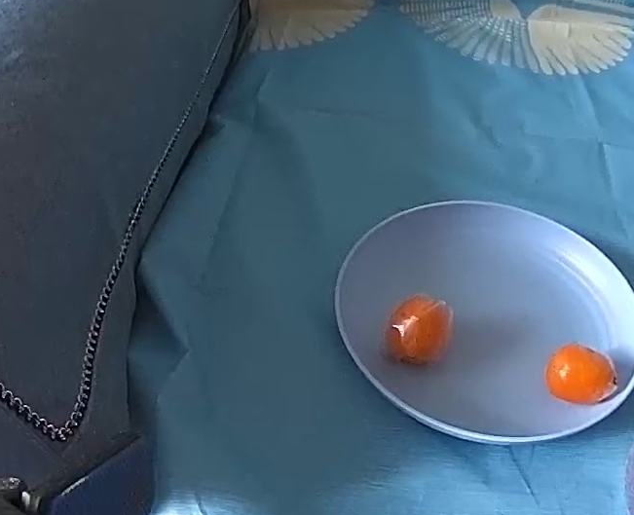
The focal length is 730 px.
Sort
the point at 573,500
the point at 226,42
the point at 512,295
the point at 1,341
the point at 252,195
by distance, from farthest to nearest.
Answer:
the point at 226,42
the point at 252,195
the point at 512,295
the point at 573,500
the point at 1,341

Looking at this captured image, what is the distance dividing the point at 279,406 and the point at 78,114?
20.7cm

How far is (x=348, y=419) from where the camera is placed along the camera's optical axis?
40.0cm

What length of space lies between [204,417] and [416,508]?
0.124m

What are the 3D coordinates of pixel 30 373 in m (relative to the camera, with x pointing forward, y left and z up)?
(0.317, 0.134, -0.053)

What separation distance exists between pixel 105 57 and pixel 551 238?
1.072ft

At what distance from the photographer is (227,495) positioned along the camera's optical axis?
35.3cm

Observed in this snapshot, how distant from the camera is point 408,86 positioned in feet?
2.155

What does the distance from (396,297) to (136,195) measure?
18.3 cm

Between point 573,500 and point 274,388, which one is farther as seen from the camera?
point 274,388

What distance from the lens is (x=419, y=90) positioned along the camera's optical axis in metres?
0.653

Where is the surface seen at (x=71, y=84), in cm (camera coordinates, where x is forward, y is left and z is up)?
(41.3, 15.0, 10.4)

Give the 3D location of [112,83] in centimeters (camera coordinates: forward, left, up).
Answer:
(45.0, 13.4, 11.2)

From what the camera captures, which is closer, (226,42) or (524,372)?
(524,372)

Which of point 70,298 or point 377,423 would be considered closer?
point 70,298

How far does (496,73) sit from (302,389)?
1.350ft

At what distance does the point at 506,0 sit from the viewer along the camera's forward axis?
742mm

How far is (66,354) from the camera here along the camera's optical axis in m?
0.348

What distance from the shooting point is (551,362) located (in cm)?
40.6

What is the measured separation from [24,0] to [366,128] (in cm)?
30.0

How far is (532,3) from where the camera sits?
0.740 m

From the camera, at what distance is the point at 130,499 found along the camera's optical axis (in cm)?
12.4

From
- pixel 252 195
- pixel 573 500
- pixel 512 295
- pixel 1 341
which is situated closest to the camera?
pixel 1 341
